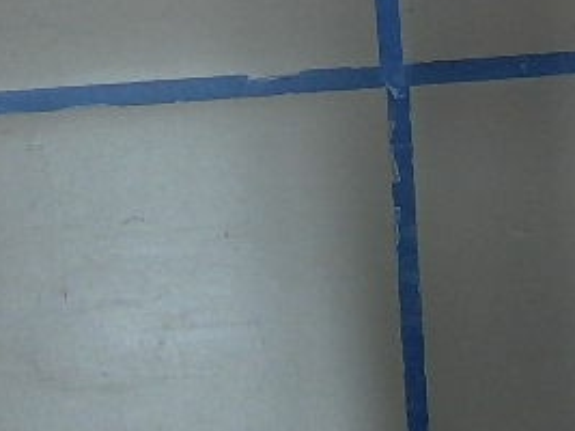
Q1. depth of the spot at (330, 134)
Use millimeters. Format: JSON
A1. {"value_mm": 431}

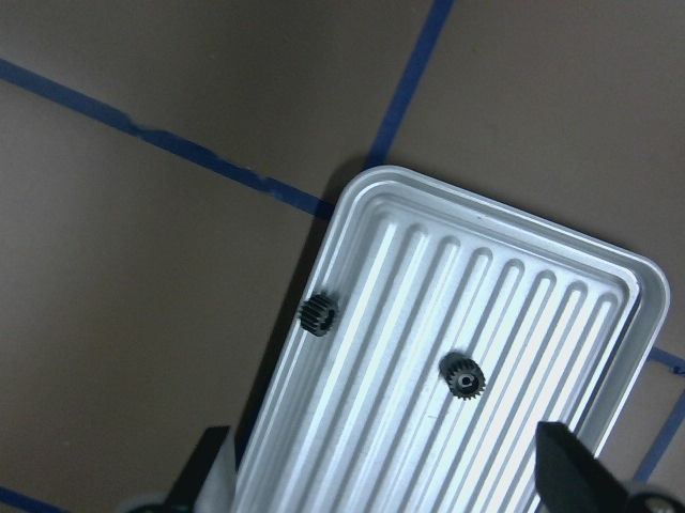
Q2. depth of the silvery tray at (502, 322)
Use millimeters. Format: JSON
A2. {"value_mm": 297}

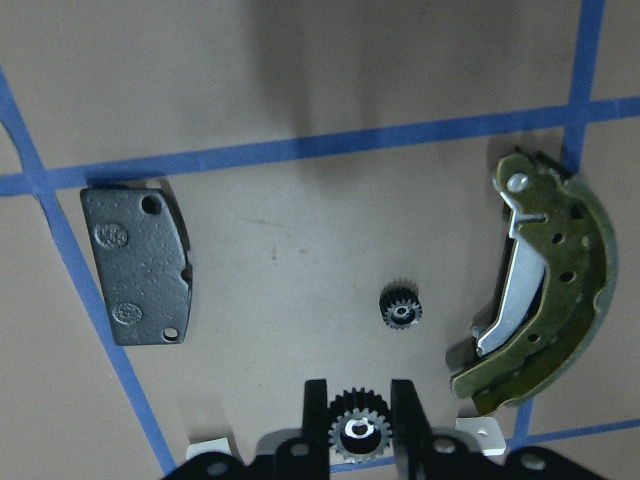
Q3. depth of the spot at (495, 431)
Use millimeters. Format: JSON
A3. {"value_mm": 271}

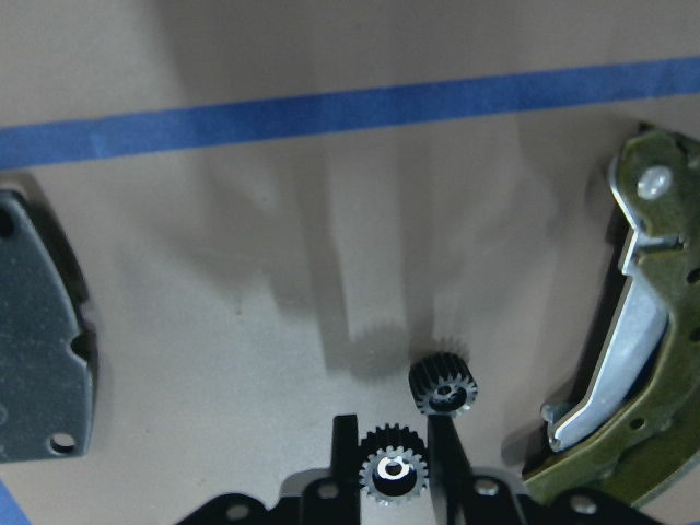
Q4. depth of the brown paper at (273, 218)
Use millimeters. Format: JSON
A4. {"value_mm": 138}

